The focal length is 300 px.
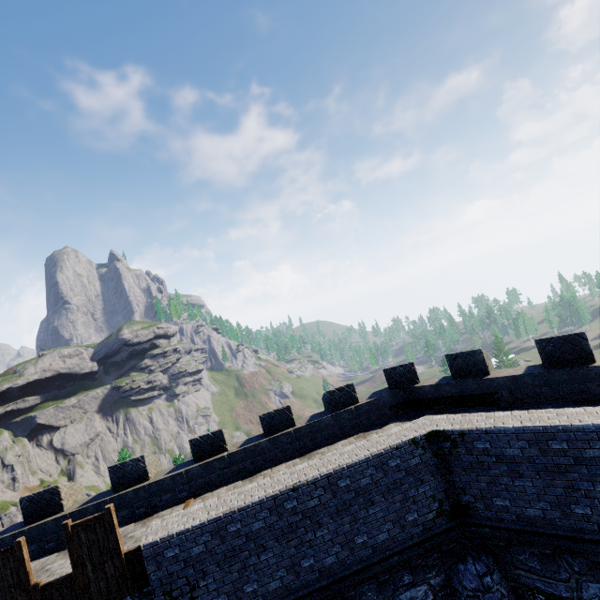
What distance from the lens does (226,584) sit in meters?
7.48

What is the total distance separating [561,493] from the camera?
7062mm

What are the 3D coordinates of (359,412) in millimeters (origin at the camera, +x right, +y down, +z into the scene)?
(2496, 4697, 12578)

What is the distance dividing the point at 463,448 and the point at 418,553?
315 centimetres

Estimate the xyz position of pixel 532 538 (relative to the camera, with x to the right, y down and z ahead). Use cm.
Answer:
(586, 603, 758)

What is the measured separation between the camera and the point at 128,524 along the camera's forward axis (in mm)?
10672

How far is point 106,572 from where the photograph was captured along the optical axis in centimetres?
754

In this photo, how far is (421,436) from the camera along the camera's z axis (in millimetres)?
8531

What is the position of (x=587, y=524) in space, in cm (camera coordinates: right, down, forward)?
(656, 513, 685)

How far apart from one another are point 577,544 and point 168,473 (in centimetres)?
1233

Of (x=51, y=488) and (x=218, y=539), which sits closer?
(x=218, y=539)

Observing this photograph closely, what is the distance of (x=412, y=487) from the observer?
8336 millimetres

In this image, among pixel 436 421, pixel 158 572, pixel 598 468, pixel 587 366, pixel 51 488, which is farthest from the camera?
pixel 51 488

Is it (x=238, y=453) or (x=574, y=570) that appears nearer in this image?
(x=574, y=570)

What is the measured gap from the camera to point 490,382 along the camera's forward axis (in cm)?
1112

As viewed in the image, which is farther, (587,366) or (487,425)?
(587,366)

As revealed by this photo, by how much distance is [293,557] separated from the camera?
7.75m

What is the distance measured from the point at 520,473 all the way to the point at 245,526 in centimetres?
706

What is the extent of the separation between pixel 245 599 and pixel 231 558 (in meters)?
1.04

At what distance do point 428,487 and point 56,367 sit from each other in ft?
310

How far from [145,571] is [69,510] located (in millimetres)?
5362

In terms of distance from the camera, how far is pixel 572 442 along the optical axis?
22.4ft

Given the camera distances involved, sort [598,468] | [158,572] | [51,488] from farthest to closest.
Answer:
[51,488] → [158,572] → [598,468]
